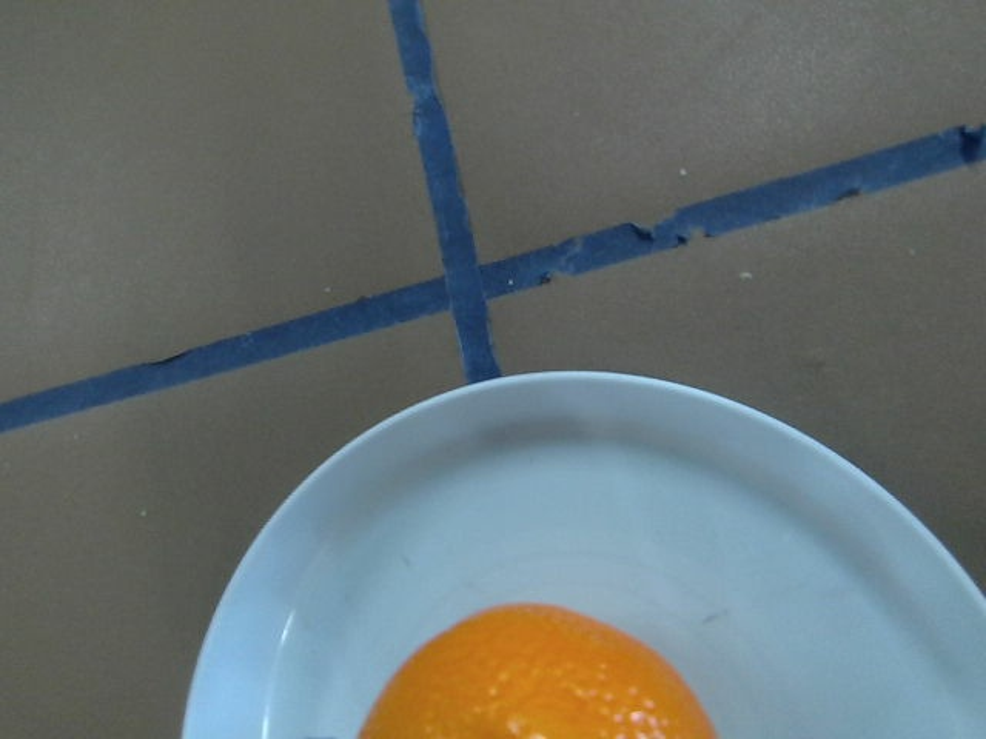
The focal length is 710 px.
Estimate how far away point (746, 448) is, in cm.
15.8
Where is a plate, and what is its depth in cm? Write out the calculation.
Position in the image: (617, 493)
Edge pixels: (245, 555), (949, 555)
Size in the image = 949 − 245 = 704 px
Actual size ≈ 15.7 cm
Depth = focal length × actual size ÷ size in the image = 710 × 15.7 ÷ 704 = 15.8 cm
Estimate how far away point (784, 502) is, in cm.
15.9
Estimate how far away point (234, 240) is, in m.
0.219
